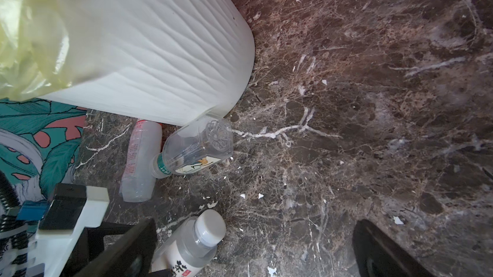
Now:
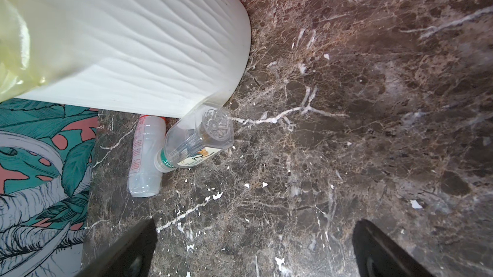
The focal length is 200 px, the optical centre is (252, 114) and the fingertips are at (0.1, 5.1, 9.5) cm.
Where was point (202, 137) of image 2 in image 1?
[204, 146]
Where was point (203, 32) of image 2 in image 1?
[215, 49]
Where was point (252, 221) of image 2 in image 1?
[246, 231]
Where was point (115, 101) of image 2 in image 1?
[124, 106]
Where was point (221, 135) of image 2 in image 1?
[222, 146]
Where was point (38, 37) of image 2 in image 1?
[73, 46]
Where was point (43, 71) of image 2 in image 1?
[70, 75]
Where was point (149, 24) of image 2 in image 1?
[170, 40]
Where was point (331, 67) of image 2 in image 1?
[328, 92]
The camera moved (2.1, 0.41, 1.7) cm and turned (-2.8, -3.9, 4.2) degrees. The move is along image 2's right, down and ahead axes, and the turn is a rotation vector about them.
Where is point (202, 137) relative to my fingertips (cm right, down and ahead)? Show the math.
In image 1: (204, 146)
Lens distortion: small
Corrected for the turn = (204, 146) rotated by (2.8, 3.9, -4.2) degrees = (221, 139)
Shift in x = 221 - 202 = 19 px
Pixels from centre = 221 - 252 = -31 px
Depth = (focal length * move right - pixels from centre * move ahead) / shift = (200 * 2.1 - (-31) * 1.7) / 19 = (420 - (-52.7)) / 19 = 472.7 / 19 = 24.9 cm
Right of the camera: about -6.3 cm
Down from the camera: about 2.6 cm
Offset = (right, down, depth) - fingertips = (-6.3, 2.6, 24.9) - (0.1, 5.1, 9.5) = (-6.4, -2.5, 15.4) cm
Between the fingers? no
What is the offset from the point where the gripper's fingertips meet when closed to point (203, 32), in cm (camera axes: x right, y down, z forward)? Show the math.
In image 1: (215, 49)
Lens distortion: small
Corrected for the turn = (215, 49) rotated by (2.8, 3.9, -4.2) degrees = (223, 41)
Shift in x = 223 - 203 = 20 px
Pixels from centre = 223 - 252 = -29 px
Depth = (focal length * move right - pixels from centre * move ahead) / shift = (200 * 2.1 - (-29) * 1.7) / 20 = (420 - (-49.3)) / 20 = 469.3 / 20 = 23.5 cm
Right of the camera: about -5.8 cm
Down from the camera: about -9.0 cm
Offset = (right, down, depth) - fingertips = (-5.8, -9.0, 23.5) - (0.1, 5.1, 9.5) = (-5.9, -14.1, 14.0) cm
Between the fingers? no
